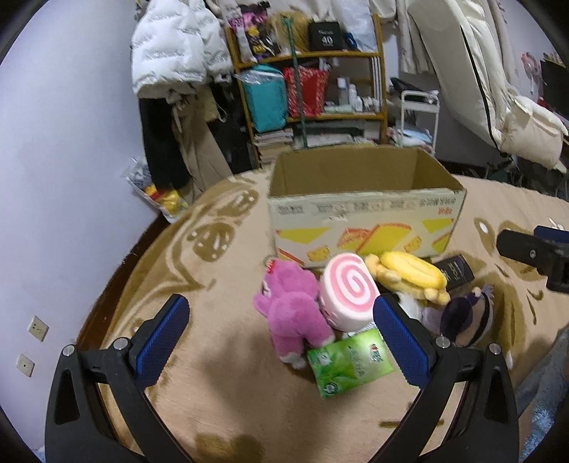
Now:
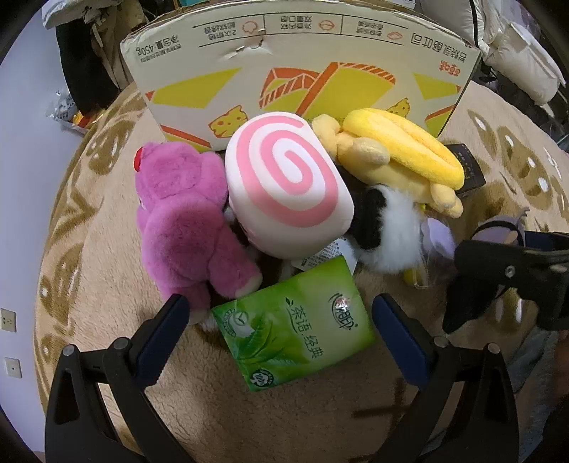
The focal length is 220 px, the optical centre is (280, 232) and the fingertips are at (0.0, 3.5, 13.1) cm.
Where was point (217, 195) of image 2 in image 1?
[314, 293]
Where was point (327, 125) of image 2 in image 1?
[372, 260]
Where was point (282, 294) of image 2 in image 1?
[346, 344]
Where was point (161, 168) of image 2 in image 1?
[287, 275]
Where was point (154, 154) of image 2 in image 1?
[282, 266]
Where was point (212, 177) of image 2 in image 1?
[311, 284]
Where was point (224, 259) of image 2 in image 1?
[319, 325]
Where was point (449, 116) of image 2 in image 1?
[449, 238]
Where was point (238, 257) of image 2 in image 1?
[325, 325]
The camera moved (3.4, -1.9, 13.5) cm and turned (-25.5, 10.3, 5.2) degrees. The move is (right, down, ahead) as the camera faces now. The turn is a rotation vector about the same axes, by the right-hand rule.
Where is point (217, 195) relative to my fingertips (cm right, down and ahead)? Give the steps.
Same point in image 1: (314, 293)
Lens distortion: too large to triangulate
Depth ~ 12.5 cm
Right of the camera ~ -3.7 cm
Down from the camera ~ -2.2 cm
Offset = (right, down, depth) - fingertips = (-3.7, -2.2, 12.5) - (0.0, 3.5, 13.1) = (-3.7, -5.7, -0.6) cm
Between the fingers? no
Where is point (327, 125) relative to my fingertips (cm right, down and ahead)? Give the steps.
Same point in image 1: (372, 260)
Lens distortion: too large to triangulate
Depth ~ 12.2 cm
Right of the camera ~ 2.9 cm
Down from the camera ~ -6.6 cm
Offset = (right, down, depth) - fingertips = (2.9, -6.6, 12.2) - (0.0, 3.5, 13.1) = (2.9, -10.1, -0.9) cm
Between the fingers? no
